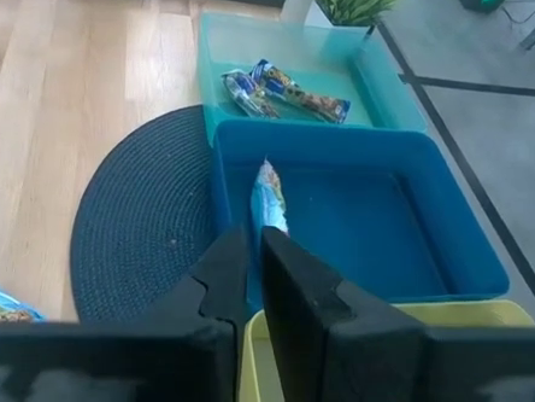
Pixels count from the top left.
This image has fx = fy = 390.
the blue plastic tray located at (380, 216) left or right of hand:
right
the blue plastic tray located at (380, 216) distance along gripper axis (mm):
318
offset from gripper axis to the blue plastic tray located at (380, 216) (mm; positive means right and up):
187, -143
